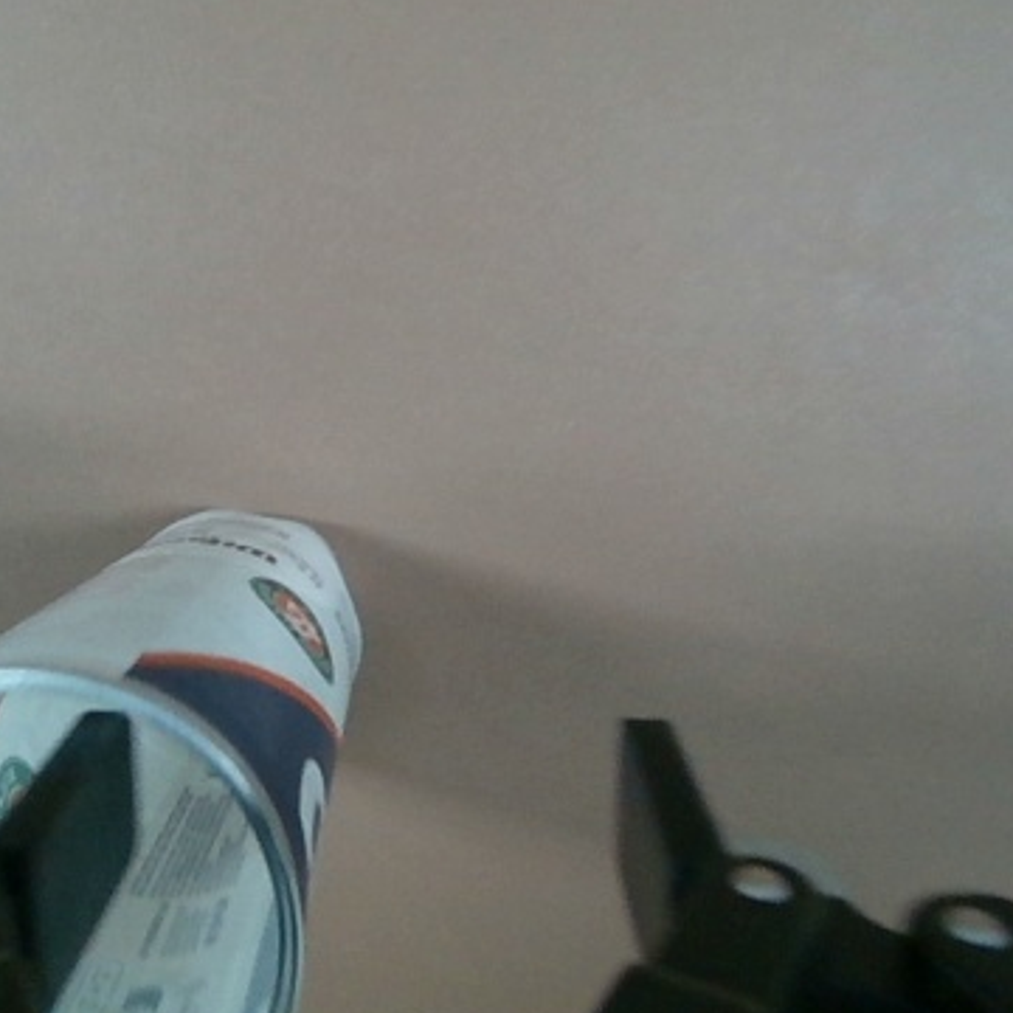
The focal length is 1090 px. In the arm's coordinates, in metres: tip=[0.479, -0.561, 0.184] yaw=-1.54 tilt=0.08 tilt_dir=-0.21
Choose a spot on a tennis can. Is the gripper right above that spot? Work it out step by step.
Tennis can: pixel (201, 873)
Spot straight below the gripper: (404, 573)
Gap right in the picture ≈ -0.030 m
Gap up in the picture ≈ -0.017 m
Picture right, in the arm's axes = (cos(yaw), sin(yaw)) = (cos(-1.54), sin(-1.54)) = (0.031, -1.000)
Picture up, in the arm's axes = (-sin(yaw), cos(yaw)) = (1.000, 0.031)
Move = gap right × picture right + gap up × picture up = -0.030 × (0.031, -1.000) + (-0.017) × (1.000, 0.031) = (-0.018, 0.029) m
Goal = tip + move = (0.479, -0.561) + (-0.018, 0.029) = (0.461, -0.532) m
Length of the move = √((-0.018)² + 0.029²) = 0.034 m
Lined up (within 0.02 m)? 0.034 ≥ 0.02, so no
